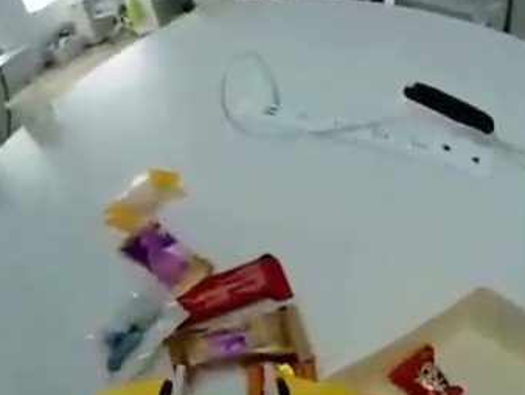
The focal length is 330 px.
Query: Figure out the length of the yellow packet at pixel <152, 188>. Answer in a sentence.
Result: It's 3.2 in long.
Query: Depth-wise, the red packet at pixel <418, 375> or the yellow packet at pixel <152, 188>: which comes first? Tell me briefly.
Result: Looks like the red packet.
